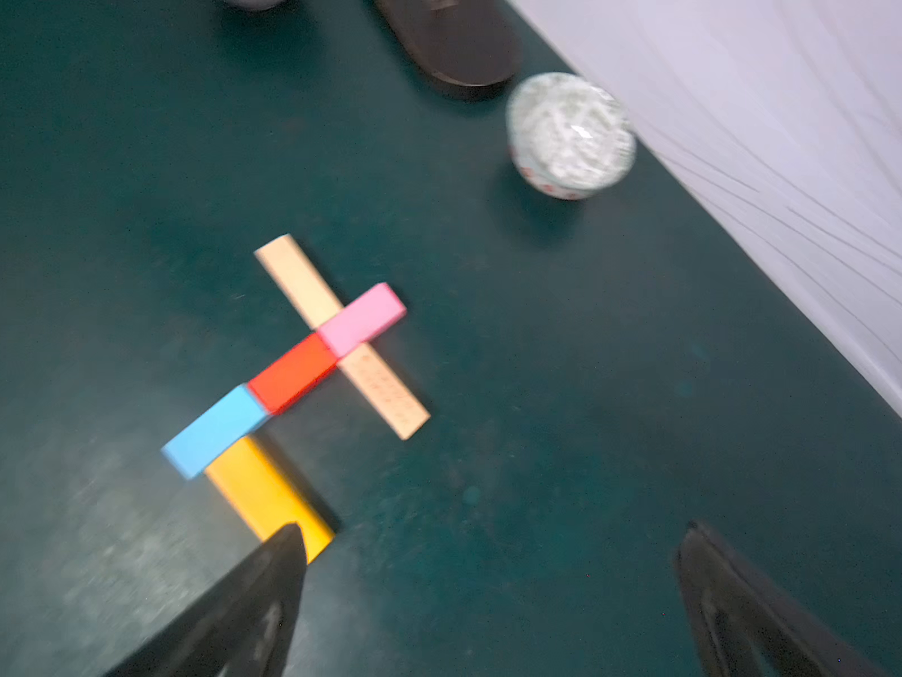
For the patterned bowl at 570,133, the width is 12 cm.
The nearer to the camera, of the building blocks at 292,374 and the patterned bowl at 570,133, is the building blocks.
